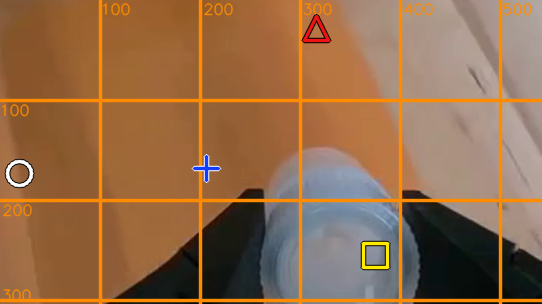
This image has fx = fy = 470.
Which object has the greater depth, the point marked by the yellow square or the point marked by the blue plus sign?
The point marked by the blue plus sign.
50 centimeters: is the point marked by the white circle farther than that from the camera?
No.
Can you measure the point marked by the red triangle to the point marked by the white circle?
18.2 centimeters.
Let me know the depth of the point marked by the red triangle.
27.4 centimeters.
